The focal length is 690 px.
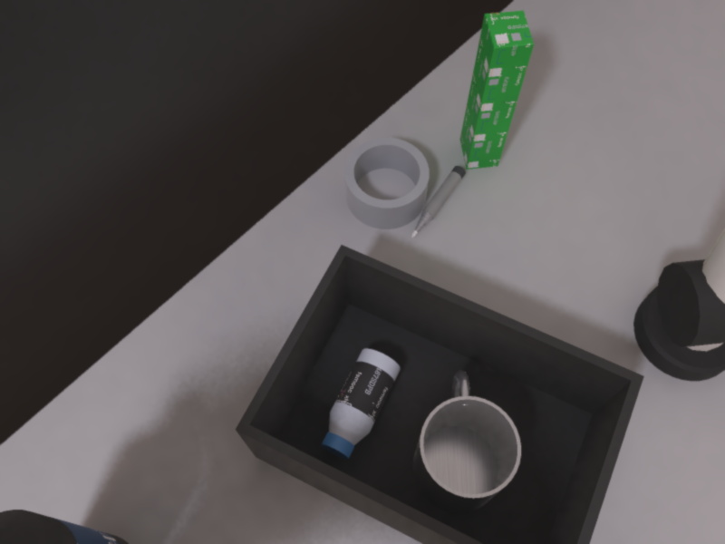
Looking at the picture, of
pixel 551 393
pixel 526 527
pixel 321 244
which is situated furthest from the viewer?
pixel 321 244

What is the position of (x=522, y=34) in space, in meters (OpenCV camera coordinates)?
(0.156, -0.231, 0.669)

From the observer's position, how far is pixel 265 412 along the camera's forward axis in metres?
0.621

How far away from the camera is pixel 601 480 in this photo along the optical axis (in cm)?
56.7

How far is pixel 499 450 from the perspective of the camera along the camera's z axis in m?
0.664

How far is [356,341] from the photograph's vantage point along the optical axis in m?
0.746

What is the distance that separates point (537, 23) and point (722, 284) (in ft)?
1.633

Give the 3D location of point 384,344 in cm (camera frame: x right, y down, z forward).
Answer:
(2.4, 7.8, 74.5)

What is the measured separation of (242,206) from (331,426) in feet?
1.374

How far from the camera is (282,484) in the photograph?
0.684 m

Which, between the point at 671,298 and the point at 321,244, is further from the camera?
the point at 321,244

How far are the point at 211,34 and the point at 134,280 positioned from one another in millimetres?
345

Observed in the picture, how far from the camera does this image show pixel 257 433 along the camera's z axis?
0.586 meters

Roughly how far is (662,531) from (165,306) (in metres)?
0.562

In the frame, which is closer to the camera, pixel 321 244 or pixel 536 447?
pixel 536 447

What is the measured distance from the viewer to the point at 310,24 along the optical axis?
2.726 ft

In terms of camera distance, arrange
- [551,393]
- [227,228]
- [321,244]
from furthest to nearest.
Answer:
1. [227,228]
2. [321,244]
3. [551,393]

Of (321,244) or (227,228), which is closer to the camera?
(321,244)

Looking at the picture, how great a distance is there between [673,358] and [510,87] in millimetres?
325

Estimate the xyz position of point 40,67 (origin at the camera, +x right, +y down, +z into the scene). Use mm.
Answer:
(-273, -173, 582)

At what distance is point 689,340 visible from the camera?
25.55 inches

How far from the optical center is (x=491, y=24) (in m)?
0.675

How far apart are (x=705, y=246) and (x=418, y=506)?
1.472 ft
